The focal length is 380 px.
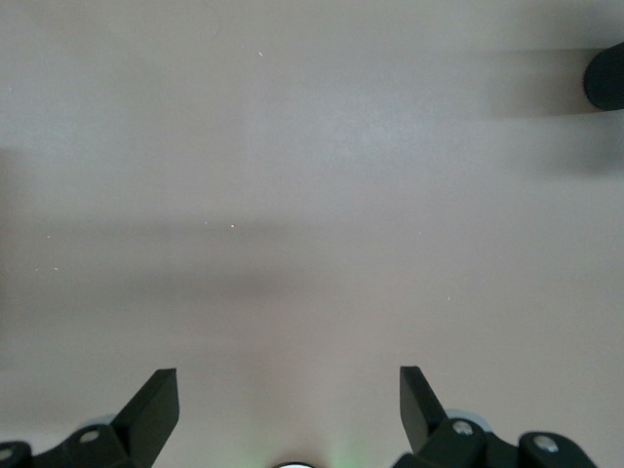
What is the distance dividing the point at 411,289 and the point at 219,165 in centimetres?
38.1

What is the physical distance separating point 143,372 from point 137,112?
1.468 feet

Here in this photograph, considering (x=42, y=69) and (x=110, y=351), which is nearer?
(x=42, y=69)

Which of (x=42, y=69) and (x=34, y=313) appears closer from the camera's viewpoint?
(x=42, y=69)

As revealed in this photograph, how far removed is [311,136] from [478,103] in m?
0.268

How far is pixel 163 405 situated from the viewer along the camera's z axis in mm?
135

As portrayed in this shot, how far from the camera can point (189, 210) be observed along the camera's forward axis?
0.620 metres

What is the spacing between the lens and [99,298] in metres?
0.645

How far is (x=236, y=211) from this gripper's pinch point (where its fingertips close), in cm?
48.2

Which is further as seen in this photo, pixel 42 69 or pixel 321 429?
pixel 321 429

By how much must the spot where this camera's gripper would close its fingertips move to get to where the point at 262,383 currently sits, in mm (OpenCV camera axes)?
(-82, 206, 511)

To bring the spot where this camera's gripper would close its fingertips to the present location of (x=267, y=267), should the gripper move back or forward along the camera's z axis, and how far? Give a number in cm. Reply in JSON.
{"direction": "forward", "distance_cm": 47.4}

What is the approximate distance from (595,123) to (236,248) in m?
0.614

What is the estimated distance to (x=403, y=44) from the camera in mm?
577

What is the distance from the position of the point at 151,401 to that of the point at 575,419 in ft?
2.724

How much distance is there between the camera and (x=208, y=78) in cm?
58.5

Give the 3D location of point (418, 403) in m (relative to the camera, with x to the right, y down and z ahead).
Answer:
(0.034, 0.054, 0.122)

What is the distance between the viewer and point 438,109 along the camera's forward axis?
59.4 cm

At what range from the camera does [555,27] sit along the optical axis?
57.3cm

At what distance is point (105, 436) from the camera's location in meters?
0.104

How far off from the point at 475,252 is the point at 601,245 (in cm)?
21.5

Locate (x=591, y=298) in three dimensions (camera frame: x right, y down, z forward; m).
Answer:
(0.482, 0.110, 0.650)

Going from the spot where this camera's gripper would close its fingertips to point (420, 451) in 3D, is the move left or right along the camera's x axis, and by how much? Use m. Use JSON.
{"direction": "right", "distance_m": 0.036}

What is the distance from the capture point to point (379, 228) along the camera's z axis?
627 millimetres

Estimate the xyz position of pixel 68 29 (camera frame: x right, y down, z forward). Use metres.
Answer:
(-0.375, -0.314, 0.570)
